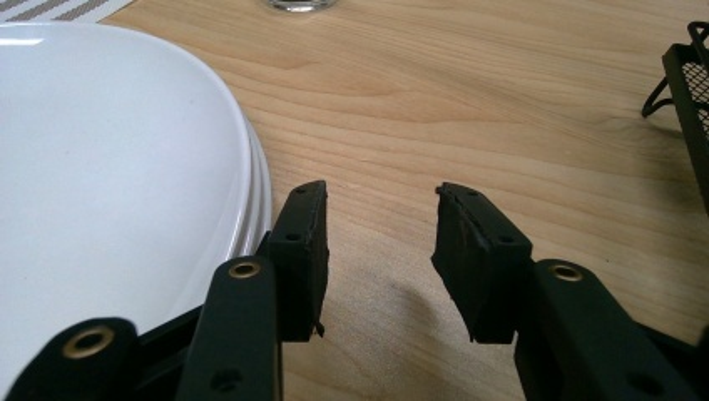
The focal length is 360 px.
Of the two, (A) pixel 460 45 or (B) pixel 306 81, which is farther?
(A) pixel 460 45

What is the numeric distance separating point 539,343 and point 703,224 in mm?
124

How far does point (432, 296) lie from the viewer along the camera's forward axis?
0.118 meters

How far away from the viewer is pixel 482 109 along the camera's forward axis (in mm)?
175

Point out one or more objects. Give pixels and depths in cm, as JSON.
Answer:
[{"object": "plate", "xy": [107, 167], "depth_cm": 14.1}]

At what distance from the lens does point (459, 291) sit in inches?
3.36

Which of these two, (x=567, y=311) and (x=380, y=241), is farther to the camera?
(x=380, y=241)

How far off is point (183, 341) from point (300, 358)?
0.052 m

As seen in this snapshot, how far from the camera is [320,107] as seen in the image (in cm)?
17.4

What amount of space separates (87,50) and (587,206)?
0.223 m

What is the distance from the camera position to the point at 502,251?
2.74 inches

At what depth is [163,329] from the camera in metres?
0.061

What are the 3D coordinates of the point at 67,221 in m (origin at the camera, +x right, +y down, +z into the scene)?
(-0.101, 0.007, 0.127)

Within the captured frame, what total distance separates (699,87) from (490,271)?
0.457 ft

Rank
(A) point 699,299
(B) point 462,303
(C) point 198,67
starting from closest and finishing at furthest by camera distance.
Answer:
(B) point 462,303 < (A) point 699,299 < (C) point 198,67

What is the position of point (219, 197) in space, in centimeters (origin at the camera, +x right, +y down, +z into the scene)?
(-4.4, -0.1, 11.9)

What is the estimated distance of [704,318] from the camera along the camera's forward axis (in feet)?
0.374

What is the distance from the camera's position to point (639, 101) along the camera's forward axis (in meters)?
0.180
